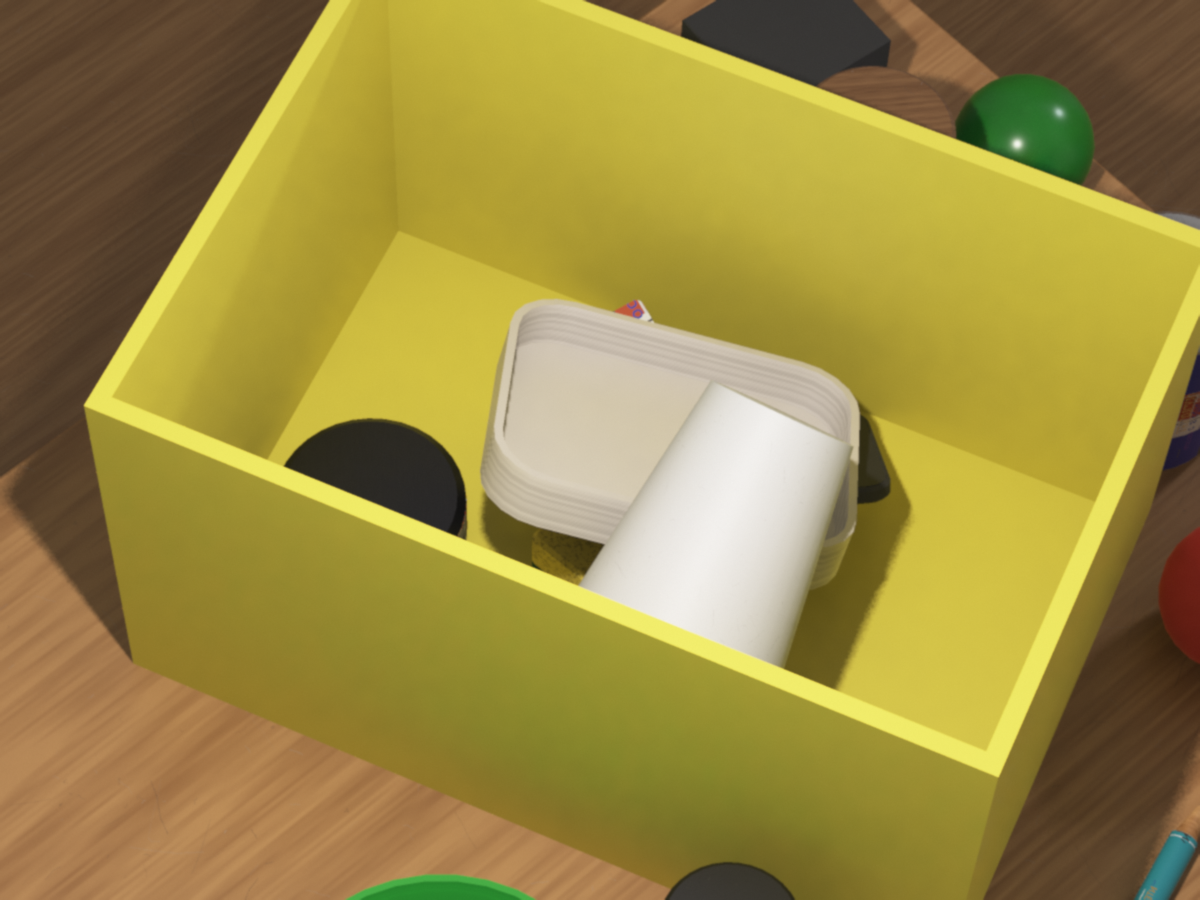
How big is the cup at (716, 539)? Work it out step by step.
True size ≈ 9.4 cm
Opposite edges: (681, 627), (770, 406)
Size in the image = √((770 - 681)² + (627 - 406)²) = 238 px
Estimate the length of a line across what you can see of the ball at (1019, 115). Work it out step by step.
True size ≈ 6.1 cm
Opposite edges: (970, 97), (1094, 143)
Size in the image = √((1094 - 970)² + (143 - 97)²) = 132 px
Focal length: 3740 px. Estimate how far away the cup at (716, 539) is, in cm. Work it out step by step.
Distance from the camera = focal length × true size / size in the image = 3740 × 9.4 / 238 = 147.7 cm
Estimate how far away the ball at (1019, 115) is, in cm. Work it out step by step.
Distance from the camera = focal length × true size / size in the image = 3740 × 6.1 / 132 = 172.8 cm
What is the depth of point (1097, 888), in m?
1.595
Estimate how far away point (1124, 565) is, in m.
1.660
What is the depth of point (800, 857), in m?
1.509
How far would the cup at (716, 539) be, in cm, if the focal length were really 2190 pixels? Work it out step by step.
Distance from the camera = focal length × true size / size in the image = 2190 × 9.4 / 238 = 86.5 cm
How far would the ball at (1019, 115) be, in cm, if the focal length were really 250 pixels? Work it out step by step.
Distance from the camera = focal length × true size / size in the image = 250 × 6.1 / 132 = 11.6 cm
